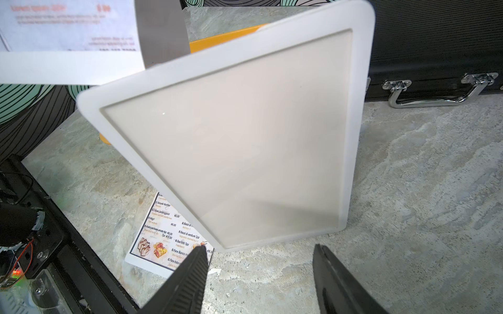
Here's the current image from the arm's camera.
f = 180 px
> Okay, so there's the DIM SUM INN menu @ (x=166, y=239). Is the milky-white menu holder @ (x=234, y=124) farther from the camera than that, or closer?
closer
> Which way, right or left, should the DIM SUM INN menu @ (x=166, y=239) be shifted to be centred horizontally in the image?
right
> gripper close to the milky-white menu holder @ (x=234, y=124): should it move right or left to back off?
right
